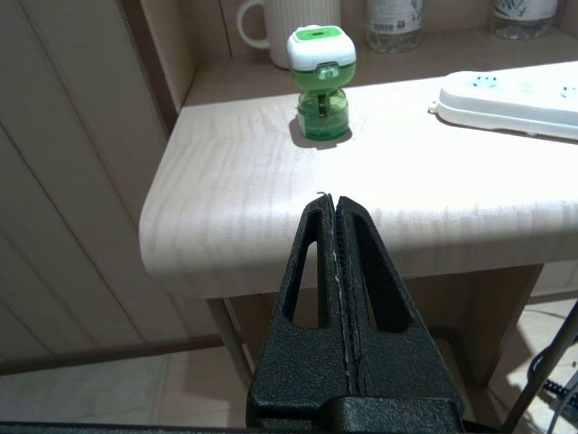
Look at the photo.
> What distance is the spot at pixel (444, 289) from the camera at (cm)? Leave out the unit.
86.7
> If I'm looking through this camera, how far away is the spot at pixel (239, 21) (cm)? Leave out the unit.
46.1
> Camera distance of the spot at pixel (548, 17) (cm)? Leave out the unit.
45.3
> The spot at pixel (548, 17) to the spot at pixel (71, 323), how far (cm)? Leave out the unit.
113.0
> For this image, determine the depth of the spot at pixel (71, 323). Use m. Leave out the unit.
0.994
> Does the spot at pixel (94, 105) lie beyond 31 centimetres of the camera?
Yes.
